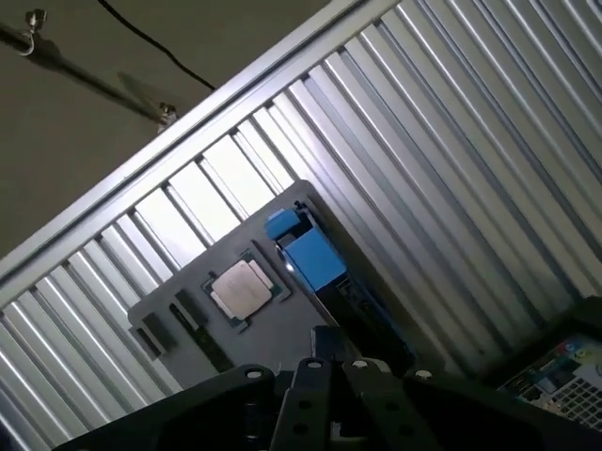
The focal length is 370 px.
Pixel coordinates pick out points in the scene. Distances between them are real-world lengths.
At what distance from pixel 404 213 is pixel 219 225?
0.546 ft

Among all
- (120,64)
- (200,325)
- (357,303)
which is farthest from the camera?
(120,64)

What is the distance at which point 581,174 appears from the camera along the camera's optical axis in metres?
0.328

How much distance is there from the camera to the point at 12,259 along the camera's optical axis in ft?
1.100

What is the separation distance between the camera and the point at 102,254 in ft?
1.104

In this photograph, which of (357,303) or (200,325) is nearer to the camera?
(357,303)

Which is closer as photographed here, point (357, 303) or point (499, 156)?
point (357, 303)

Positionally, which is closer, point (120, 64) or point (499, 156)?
point (499, 156)

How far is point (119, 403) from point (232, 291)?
0.161 m

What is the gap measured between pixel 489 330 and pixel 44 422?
42.5 cm

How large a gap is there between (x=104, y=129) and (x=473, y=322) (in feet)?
3.682

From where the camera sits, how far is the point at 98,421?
13.68 inches

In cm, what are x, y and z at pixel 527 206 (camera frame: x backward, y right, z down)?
(-33.0, 20.2, -2.2)

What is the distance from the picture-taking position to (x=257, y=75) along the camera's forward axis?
32.4 cm

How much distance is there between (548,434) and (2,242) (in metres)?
1.406

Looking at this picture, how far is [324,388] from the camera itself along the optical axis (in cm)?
9.9

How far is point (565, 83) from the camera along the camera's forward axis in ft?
1.066

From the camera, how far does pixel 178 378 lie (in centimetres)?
33.7

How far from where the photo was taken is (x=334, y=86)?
1.073 ft

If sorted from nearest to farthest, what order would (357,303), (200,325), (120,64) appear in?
1. (357,303)
2. (200,325)
3. (120,64)

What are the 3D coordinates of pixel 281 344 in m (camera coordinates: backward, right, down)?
(-0.332, -0.018, 0.102)

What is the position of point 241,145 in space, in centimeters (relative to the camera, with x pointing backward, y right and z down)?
(-33.1, -5.4, -7.6)

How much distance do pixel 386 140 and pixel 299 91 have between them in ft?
0.288
